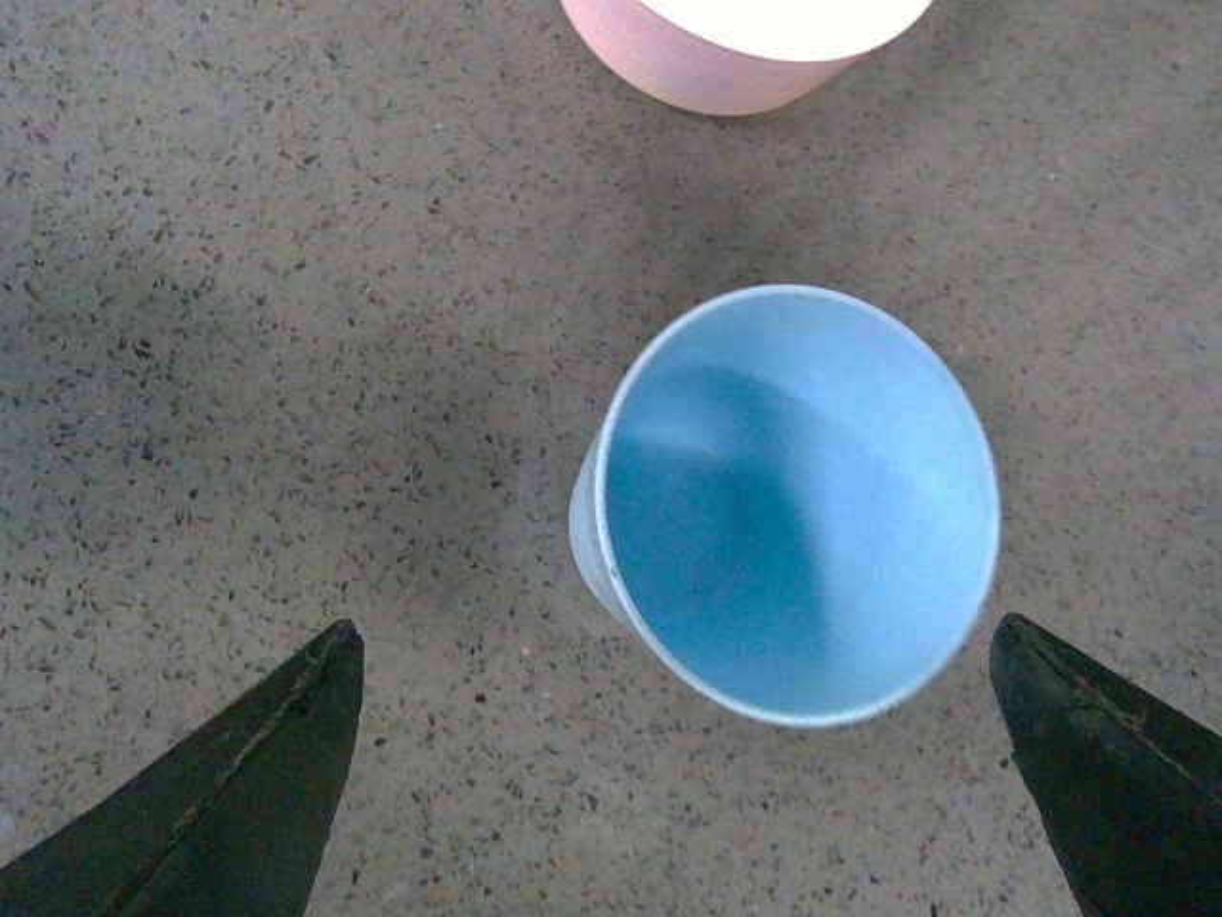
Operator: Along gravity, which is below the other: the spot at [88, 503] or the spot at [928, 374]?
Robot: The spot at [88, 503]
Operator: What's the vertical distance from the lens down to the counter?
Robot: ~8 in
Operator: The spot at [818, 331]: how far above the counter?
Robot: ~3 in
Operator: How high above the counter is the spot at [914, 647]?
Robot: ~3 in
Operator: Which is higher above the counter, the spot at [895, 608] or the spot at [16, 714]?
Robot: The spot at [895, 608]
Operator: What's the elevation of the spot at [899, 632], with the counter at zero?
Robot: ~3 in
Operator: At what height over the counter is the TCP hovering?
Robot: ~4 in
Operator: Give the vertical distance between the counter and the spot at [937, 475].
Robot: ~3 in
